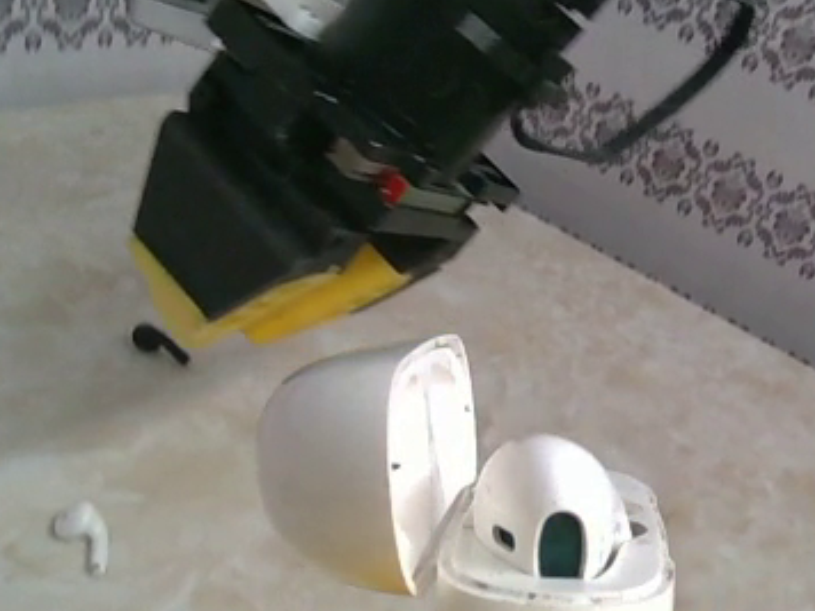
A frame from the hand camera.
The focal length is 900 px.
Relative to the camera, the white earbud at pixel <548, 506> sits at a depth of 70mm.
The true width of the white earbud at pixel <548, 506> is 13mm.
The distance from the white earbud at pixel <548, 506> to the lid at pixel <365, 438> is 15mm.
